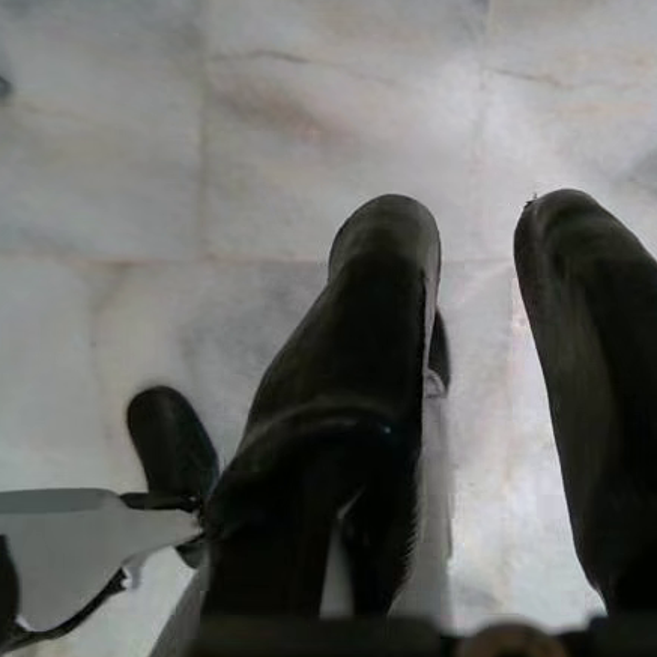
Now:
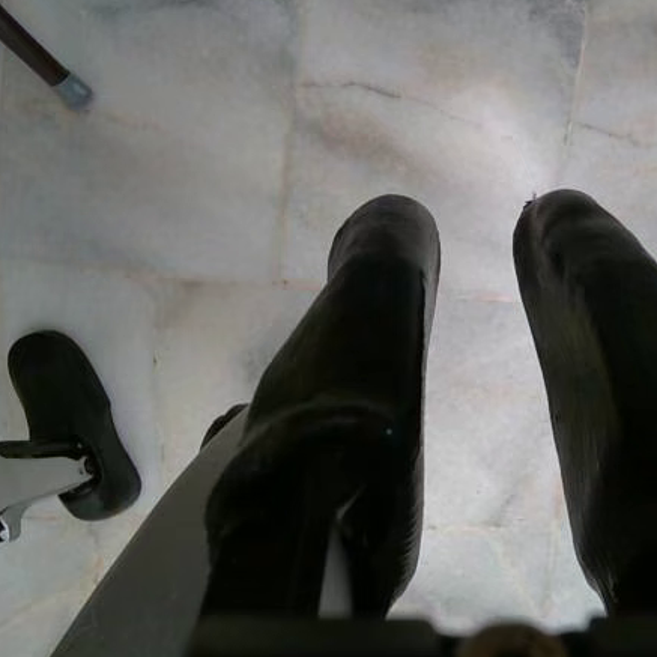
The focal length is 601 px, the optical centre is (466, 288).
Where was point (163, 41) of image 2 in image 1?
[72, 28]
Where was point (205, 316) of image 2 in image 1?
[137, 296]
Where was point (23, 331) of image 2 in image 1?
out of view
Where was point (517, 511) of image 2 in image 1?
[467, 476]
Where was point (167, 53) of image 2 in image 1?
[77, 39]
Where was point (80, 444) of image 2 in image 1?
moved
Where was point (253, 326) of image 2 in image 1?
[184, 303]
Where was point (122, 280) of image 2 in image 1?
[55, 266]
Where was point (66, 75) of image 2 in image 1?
out of view
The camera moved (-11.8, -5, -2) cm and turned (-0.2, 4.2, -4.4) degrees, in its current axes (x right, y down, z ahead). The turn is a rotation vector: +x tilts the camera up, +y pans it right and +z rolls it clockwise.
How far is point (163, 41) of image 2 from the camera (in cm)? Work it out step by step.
In image 1: (72, 28)
Lens distortion: small
Corrected for the turn = (72, 28) rotated by (0.2, -4.2, 4.4) degrees = (28, -21)
Parallax in x = 28 - 163 = -135 px
Pixels from centre = 28 - 466 = -438 px
Depth = (focal length · move right - pixels from centre · move ahead) / parallax = (601 · (-11.8) - (-438) · (-2)) / (-135) = (-7091.8 - 876) / (-135) = -7967.8 / (-135) = 59.0 cm
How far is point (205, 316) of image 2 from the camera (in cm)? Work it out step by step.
In image 1: (137, 296)
Lens distortion: small
Corrected for the turn = (137, 296) rotated by (0.2, -4.2, 4.4) degrees = (78, 266)
Parallax in x = 78 - 205 = -127 px
Pixels from centre = 78 - 466 = -388 px
Depth = (focal length · move right - pixels from centre · move ahead) / parallax = (601 · (-11.8) - (-388) · (-2)) / (-127) = (-7091.8 - 776) / (-127) = -7867.8 / (-127) = 62.0 cm
